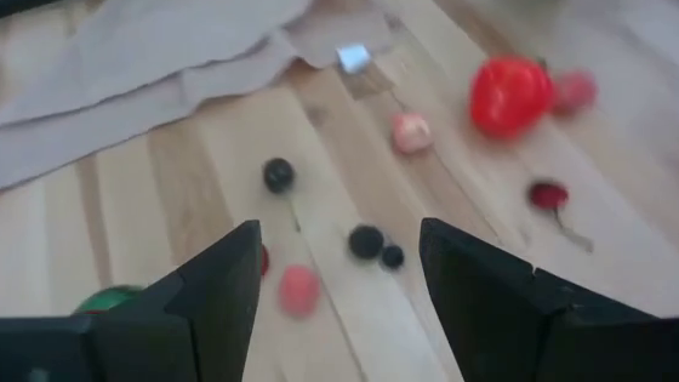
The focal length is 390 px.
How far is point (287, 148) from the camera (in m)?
0.318
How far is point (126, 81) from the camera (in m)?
0.362
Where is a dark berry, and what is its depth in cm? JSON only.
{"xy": [366, 238], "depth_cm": 26.0}
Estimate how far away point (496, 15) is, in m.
0.381
